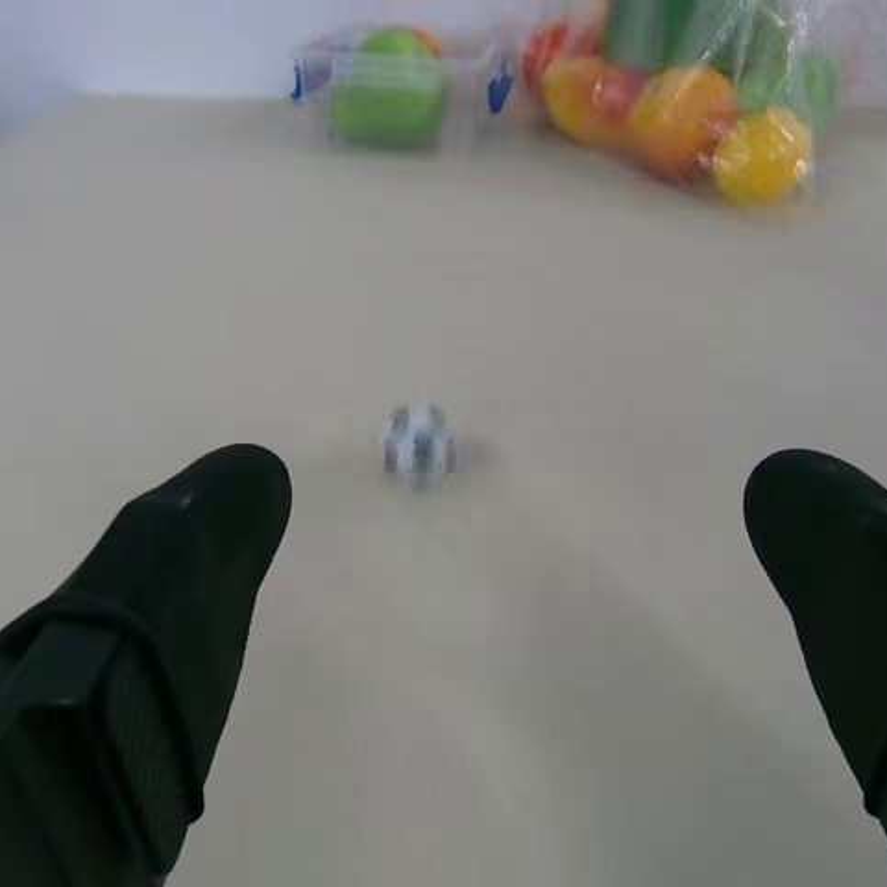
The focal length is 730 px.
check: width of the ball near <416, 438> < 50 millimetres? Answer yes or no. yes
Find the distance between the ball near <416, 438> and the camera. 228 millimetres
